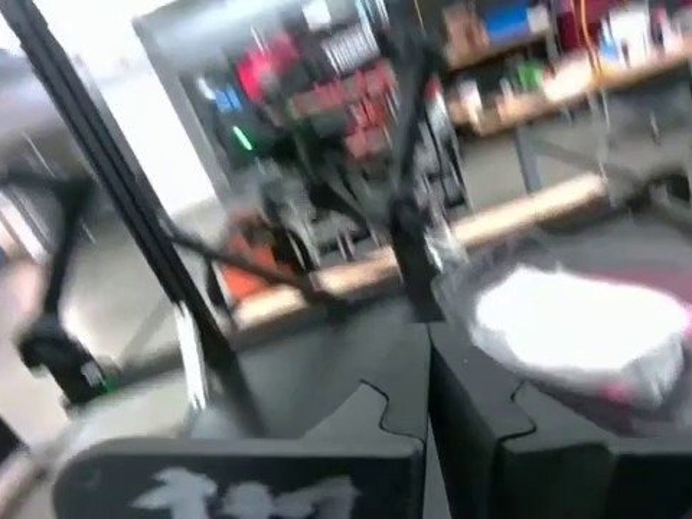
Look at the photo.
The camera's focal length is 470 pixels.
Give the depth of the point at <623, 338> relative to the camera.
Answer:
37.2cm or so.
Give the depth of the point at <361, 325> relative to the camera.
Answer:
71.2cm or so.
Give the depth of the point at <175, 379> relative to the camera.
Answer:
77.6cm or so.
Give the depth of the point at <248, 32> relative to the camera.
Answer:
449.0cm or so.
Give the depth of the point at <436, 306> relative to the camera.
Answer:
67.7cm or so.
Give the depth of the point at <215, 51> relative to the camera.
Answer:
460.5cm or so.
